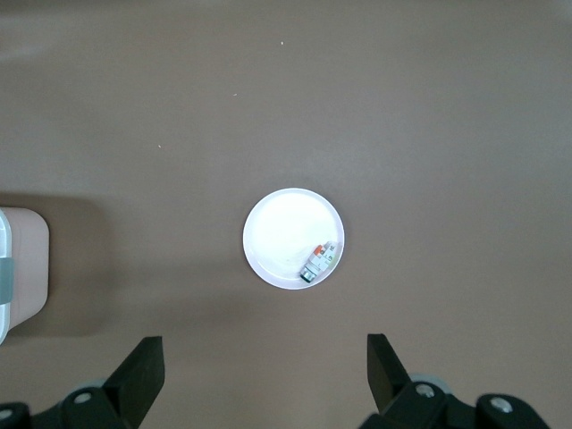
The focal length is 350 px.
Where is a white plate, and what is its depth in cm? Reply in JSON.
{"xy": [278, 234], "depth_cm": 64.1}
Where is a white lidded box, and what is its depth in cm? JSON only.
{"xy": [21, 268], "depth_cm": 52.7}
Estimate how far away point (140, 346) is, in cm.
13.5
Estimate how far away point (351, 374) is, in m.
0.658
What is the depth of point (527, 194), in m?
0.662
